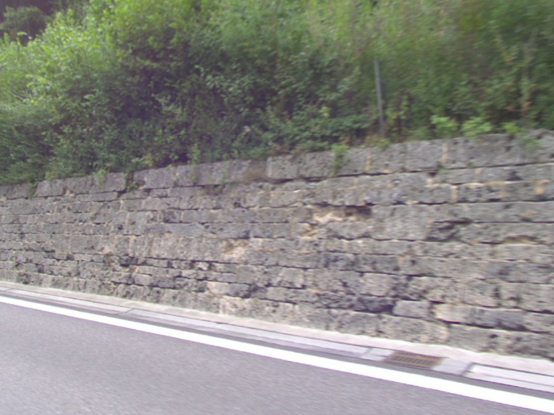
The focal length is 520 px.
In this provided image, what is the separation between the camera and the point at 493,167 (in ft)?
19.2

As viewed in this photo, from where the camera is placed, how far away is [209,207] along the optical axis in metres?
8.03

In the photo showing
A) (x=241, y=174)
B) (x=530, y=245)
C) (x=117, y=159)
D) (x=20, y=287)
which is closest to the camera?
(x=530, y=245)

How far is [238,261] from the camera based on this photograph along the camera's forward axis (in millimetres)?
7408

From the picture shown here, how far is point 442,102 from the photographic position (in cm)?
667

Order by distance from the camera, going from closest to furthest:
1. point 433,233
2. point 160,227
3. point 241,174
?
point 433,233 < point 241,174 < point 160,227

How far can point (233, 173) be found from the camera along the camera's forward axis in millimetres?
7872

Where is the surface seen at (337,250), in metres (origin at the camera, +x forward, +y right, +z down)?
(6.61, 0.74, 0.53)

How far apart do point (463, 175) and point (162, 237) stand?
4683 mm

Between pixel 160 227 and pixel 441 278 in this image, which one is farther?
pixel 160 227

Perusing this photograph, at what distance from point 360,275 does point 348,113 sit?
2.51 meters

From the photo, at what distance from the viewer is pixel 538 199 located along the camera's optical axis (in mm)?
5548

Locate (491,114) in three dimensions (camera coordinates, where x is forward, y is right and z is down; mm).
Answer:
(6138, 2359, -1005)

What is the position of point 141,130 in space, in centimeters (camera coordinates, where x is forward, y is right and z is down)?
(926, -245, -136)

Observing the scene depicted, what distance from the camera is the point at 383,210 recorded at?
6.39 metres

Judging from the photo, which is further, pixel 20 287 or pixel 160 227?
pixel 20 287

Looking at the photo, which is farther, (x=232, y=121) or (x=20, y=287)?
(x=20, y=287)

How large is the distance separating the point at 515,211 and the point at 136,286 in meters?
5.78

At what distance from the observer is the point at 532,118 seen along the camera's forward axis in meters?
6.17

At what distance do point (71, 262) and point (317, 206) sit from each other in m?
5.43

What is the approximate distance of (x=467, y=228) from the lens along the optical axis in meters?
5.82

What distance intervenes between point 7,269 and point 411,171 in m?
9.19

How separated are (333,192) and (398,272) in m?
1.36
